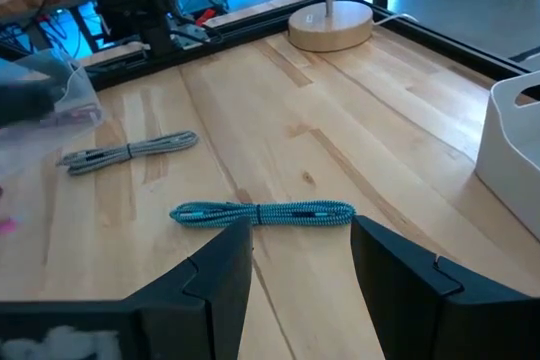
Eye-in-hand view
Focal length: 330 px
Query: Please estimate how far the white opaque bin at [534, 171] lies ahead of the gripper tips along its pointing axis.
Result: 12.4 centimeters
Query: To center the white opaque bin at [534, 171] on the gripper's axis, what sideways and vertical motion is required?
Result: 17.5 centimeters to the right; 2.1 centimeters down
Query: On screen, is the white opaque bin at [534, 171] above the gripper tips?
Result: yes
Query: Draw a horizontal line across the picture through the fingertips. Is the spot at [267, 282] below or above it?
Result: below
